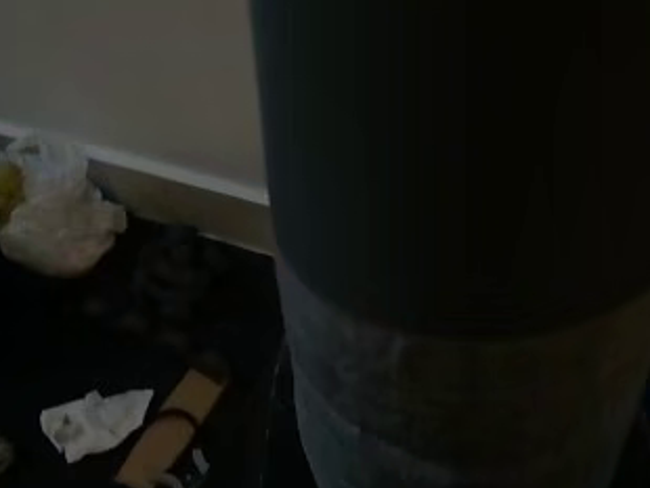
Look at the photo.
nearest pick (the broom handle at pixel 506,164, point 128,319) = The broom handle at pixel 506,164.
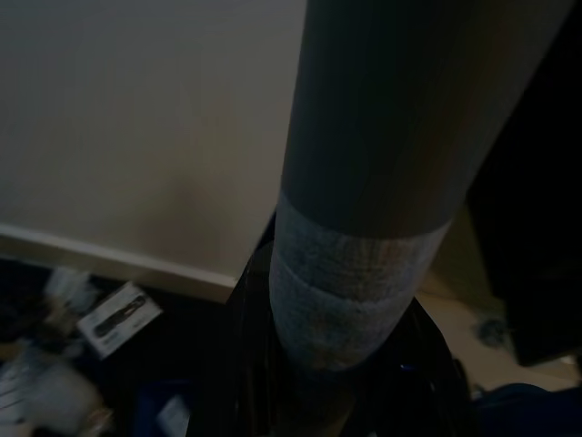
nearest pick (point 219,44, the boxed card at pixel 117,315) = Point 219,44.
